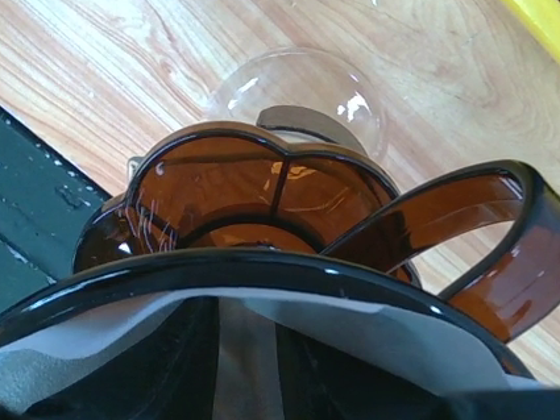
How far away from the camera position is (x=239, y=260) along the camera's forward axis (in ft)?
0.259

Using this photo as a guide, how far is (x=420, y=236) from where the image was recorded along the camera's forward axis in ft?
0.343

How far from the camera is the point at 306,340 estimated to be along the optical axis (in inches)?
3.56

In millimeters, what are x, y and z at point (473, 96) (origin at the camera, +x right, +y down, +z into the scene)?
(90, -52, 268)

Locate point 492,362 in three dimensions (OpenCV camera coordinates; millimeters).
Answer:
(30, 22, 81)

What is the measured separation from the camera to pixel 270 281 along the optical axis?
0.256ft

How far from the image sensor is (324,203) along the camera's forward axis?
0.128 m

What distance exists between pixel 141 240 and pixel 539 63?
21.2 cm

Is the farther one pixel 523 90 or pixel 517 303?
pixel 523 90

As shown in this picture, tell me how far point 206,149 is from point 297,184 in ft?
0.072

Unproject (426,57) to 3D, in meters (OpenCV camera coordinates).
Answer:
(0.066, -0.069, 0.262)

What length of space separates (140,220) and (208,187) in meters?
0.017

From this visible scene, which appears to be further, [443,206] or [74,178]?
[74,178]

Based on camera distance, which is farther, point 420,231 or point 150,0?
point 150,0

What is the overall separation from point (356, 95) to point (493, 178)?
18.3 centimetres

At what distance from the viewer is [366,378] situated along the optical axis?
8.2cm

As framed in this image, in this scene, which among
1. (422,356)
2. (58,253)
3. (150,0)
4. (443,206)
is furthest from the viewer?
(58,253)

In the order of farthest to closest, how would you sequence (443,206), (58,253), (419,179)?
(58,253) → (419,179) → (443,206)

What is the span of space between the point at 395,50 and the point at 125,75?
0.129 meters

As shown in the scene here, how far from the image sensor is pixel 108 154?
0.962ft

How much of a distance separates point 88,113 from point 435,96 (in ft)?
0.559

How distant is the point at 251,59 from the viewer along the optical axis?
0.882 feet

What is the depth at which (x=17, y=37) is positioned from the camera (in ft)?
0.892
